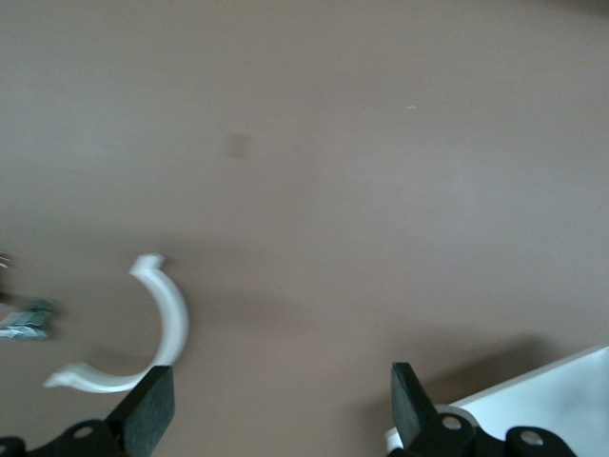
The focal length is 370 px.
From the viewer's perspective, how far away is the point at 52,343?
0.456 m

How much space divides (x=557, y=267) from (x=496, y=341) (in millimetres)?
121

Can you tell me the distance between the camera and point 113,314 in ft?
1.495

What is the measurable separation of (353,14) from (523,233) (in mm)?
341

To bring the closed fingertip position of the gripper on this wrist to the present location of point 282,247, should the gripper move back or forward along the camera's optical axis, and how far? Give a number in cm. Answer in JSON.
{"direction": "forward", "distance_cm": 29.1}

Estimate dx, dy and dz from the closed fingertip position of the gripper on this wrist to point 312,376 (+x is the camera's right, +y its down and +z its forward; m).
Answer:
(0.017, 0.120, 0.301)

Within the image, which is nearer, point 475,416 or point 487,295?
point 475,416

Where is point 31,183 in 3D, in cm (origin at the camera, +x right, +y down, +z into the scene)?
(-33.5, -6.0, 44.4)

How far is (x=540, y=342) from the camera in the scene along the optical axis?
18.43 inches

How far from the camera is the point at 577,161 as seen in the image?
455 millimetres

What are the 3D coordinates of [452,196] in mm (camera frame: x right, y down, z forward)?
(179, -45, 455)

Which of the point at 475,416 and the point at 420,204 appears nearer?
the point at 475,416

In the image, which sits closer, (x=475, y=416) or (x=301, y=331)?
(x=475, y=416)

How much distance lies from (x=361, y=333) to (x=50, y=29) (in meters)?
0.524

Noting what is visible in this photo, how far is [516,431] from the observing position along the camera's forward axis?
9.9cm

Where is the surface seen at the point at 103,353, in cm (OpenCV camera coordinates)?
(-25.6, 15.2, 45.8)

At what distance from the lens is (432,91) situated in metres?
0.447

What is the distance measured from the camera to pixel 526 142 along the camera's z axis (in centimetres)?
45.3

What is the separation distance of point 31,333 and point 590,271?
69.9 cm

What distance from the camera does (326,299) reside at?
0.460 m

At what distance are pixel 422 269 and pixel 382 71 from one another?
0.247 meters

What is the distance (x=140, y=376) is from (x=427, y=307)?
0.365 m

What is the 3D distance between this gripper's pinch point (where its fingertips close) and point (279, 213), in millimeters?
302

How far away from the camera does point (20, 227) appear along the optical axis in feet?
1.467

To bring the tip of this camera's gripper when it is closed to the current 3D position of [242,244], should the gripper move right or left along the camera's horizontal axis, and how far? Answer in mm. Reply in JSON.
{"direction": "left", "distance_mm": 70}
